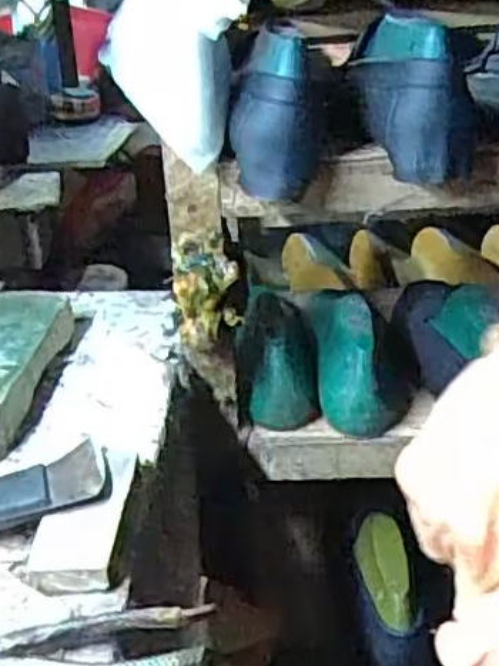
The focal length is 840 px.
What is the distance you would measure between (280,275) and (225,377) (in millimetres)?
600

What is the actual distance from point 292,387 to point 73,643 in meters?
0.35

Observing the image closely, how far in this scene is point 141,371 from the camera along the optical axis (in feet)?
2.23

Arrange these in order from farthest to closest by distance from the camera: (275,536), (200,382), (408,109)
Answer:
(275,536), (200,382), (408,109)

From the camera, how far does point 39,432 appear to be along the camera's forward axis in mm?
628

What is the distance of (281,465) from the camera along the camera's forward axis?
766 millimetres

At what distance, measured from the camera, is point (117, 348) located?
2.339 ft

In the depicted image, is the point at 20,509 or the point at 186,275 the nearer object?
the point at 20,509

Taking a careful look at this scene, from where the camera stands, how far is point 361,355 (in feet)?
2.37

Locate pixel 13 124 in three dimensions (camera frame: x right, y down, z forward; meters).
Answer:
(-0.321, -0.282, 1.110)

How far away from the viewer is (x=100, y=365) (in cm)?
68.8

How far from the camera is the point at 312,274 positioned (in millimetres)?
1275

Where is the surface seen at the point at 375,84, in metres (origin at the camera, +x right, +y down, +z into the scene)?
(0.095, -0.186, 0.620)

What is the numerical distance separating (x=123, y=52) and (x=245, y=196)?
0.456ft

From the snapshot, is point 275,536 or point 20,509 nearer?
point 20,509

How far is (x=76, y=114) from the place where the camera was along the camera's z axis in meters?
1.30

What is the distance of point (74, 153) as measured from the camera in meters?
1.17

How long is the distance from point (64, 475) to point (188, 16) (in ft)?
1.05

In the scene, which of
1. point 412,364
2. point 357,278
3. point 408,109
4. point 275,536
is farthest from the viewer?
point 357,278

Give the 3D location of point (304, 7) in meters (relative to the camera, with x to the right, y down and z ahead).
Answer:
(0.062, -0.361, 0.908)

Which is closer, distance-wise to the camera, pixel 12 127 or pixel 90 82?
pixel 12 127

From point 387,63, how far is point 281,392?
29.9 centimetres

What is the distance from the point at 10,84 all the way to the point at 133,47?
0.60 metres
